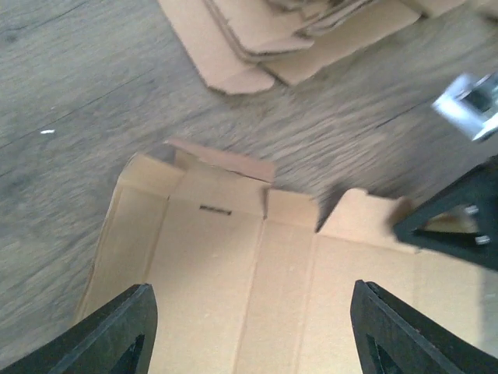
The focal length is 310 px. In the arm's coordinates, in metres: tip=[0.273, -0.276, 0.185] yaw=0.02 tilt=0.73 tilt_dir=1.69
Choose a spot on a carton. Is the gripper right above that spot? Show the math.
Carton: pixel (253, 286)
Going straight down, the gripper lands at: (272, 288)
Offset right in the image ≈ -0.017 m
Offset up in the image ≈ 0.001 m
Image right, in the arm's axes = (cos(yaw), sin(yaw)) = (cos(0.02), sin(0.02)) = (1.000, 0.020)
Image up, in the arm's axes = (-sin(yaw), cos(yaw)) = (-0.020, 1.000)
Move = offset right * image right + offset up * image up = -0.017 * (1.000, 0.020) + 0.001 * (-0.020, 1.000) = (-0.017, 0.001) m
New position = tip + move = (0.273, -0.276) + (-0.017, 0.001) = (0.256, -0.275) m
Length of the move = sqrt((-0.017)^2 + 0.001^2) = 0.017 m
Lined up (within 0.02 m)? 0.017 < 0.02, so yes
